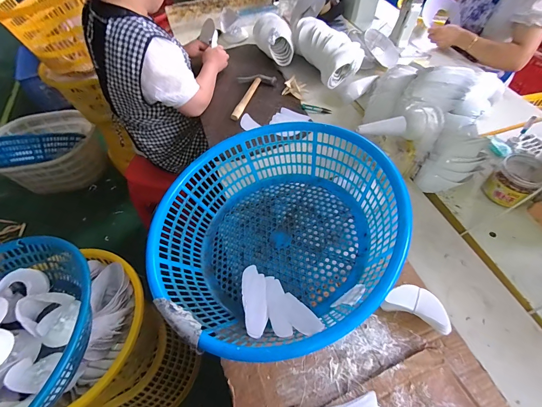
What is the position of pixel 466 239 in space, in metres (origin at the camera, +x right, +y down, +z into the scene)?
(0.482, 0.089, 0.713)

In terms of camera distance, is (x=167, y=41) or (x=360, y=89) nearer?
(x=167, y=41)

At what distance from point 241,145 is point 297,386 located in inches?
21.73

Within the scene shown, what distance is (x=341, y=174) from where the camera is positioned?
71.4 centimetres

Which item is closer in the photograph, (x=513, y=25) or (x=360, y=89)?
(x=360, y=89)

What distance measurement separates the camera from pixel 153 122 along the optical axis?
1007mm

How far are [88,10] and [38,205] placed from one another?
52.11 inches

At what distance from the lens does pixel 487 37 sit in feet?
3.622

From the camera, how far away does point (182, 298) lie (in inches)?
22.32

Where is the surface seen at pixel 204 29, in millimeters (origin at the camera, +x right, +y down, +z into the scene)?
(-252, -664, 1100)

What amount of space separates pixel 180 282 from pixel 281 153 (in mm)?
406

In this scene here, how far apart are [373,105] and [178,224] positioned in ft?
2.133

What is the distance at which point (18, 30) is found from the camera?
1135mm

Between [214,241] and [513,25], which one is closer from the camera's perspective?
[214,241]

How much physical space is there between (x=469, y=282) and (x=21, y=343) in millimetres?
1053

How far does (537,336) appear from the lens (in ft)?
1.787

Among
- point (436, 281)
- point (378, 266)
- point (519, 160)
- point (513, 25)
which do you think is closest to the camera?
point (378, 266)

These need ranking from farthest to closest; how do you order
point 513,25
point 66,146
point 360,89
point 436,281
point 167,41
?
point 66,146 > point 513,25 > point 360,89 > point 167,41 > point 436,281

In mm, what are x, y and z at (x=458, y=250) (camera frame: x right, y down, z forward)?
(431, 108, 665)

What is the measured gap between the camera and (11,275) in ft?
2.516

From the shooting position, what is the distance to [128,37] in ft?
2.590

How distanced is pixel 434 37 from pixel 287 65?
60.9 cm

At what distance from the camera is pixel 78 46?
1.189 meters
